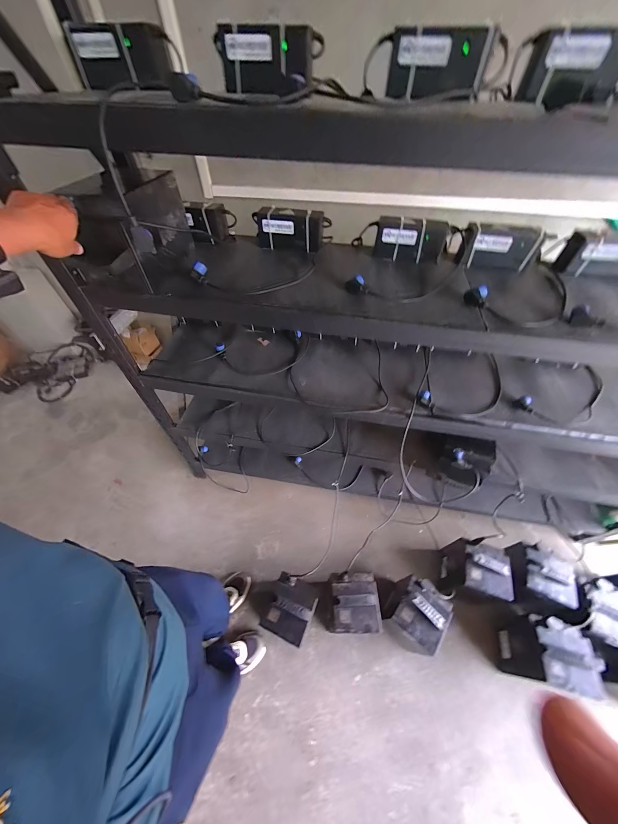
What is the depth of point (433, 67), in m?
0.49
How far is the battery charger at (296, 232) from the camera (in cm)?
78.7
